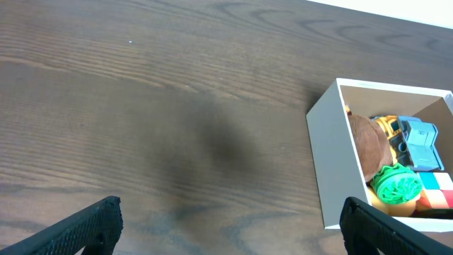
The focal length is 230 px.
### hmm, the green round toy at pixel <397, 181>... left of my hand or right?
right

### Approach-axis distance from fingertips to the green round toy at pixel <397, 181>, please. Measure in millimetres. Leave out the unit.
149

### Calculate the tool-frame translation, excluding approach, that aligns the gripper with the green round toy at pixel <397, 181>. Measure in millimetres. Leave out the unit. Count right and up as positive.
[206, -108]

